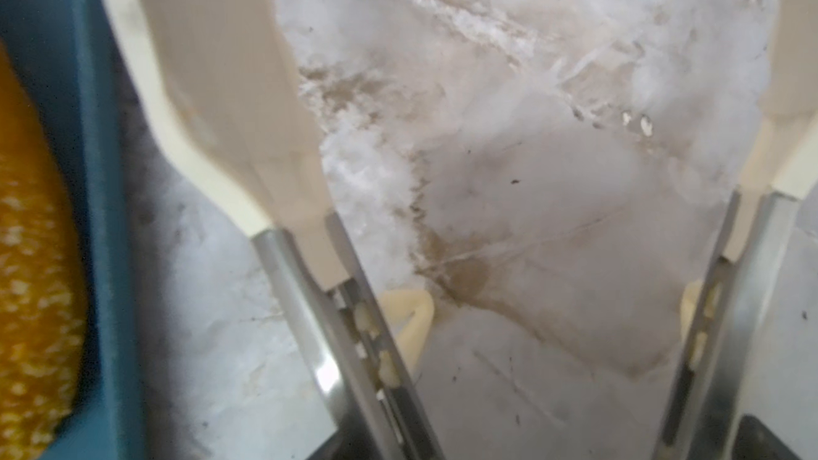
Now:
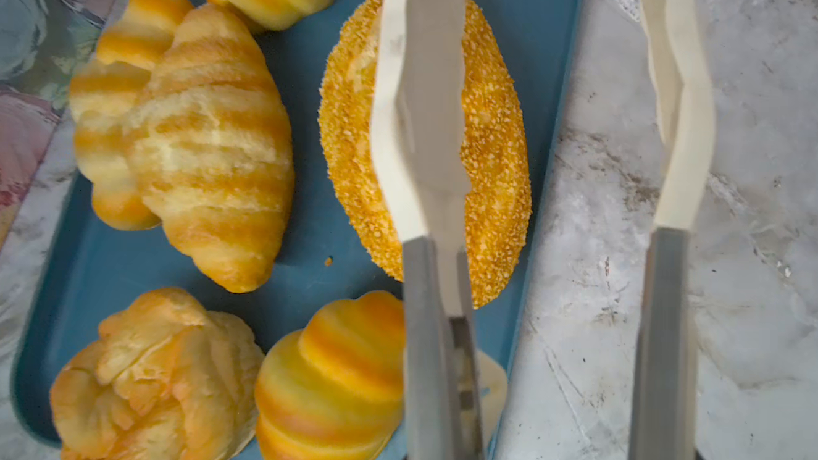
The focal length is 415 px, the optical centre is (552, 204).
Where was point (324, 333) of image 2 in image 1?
out of view
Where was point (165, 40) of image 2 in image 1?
out of view
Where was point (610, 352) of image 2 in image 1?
hidden
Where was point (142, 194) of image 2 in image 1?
out of view
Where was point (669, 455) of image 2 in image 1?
moved
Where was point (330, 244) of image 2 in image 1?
out of view
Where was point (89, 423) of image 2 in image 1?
out of view
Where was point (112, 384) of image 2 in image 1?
out of view
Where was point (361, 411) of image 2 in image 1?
out of view
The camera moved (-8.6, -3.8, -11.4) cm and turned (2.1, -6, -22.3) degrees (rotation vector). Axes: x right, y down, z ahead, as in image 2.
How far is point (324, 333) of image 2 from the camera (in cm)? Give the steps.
In image 1: out of view, so can't triangulate
Depth ≈ 19.3 cm
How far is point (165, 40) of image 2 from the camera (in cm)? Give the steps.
In image 1: out of view, so can't triangulate
Depth ≈ 23.2 cm
